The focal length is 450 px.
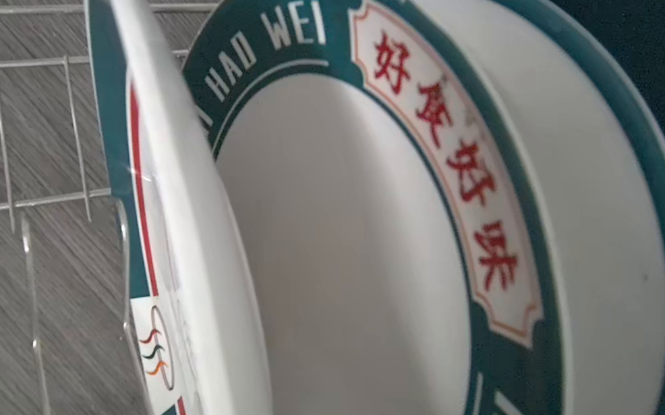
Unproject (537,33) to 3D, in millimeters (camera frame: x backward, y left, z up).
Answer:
(-96, -39, 32)

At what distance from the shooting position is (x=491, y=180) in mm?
84

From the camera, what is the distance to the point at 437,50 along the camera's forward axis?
0.283 ft

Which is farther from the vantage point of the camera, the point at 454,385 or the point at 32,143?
the point at 32,143

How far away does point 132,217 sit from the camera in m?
0.166

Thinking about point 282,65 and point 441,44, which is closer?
point 441,44

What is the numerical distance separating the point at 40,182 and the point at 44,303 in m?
0.056

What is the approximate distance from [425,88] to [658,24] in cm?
20.5

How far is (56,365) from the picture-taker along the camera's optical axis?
0.199 meters

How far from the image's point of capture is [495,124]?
0.270 feet

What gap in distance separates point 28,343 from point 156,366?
0.258 ft

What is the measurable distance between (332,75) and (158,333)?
116 millimetres

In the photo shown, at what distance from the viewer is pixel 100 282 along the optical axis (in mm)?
213

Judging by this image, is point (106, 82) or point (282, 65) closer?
point (282, 65)

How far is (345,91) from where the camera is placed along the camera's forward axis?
0.339 ft

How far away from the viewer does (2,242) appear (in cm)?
19.8

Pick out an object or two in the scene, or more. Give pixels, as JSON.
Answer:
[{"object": "large plate", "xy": [195, 230]}]

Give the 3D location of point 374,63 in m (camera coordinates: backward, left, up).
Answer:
(-0.096, -0.008, 0.028)
